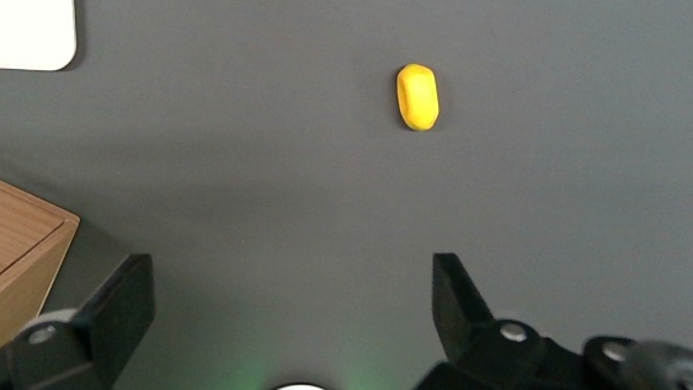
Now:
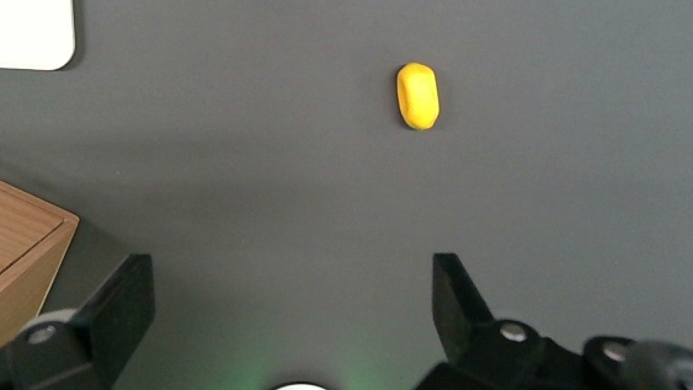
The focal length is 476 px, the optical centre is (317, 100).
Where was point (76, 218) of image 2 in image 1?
[77, 218]
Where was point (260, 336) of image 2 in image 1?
[260, 337]
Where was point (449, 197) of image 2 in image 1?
[449, 198]
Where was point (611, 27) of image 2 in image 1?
[610, 29]
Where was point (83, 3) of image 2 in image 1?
[84, 3]
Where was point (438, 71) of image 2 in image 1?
[438, 73]
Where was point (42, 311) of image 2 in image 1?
[42, 311]
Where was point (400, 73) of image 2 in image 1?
[400, 74]
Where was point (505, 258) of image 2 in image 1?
[504, 259]
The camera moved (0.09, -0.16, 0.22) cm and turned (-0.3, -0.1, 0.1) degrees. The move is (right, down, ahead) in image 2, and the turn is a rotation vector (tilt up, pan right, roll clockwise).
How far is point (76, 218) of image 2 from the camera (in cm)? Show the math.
Match in image 1: (77, 218)
Lens distortion: small
Corrected for the turn = (77, 218) rotated by (0.3, 0.1, -0.1) degrees = (79, 216)
Disparity in x = 79 - 76 = 3 px, too small to triangulate
Depth ~ 62.9 cm
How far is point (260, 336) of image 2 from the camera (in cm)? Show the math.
Match in image 1: (260, 337)
Lens distortion: small
Corrected for the turn = (260, 337) rotated by (0.3, 0.1, -0.1) degrees = (261, 334)
Disparity in y = 334 - 336 = -2 px, too small to triangulate
Depth ~ 67.4 cm
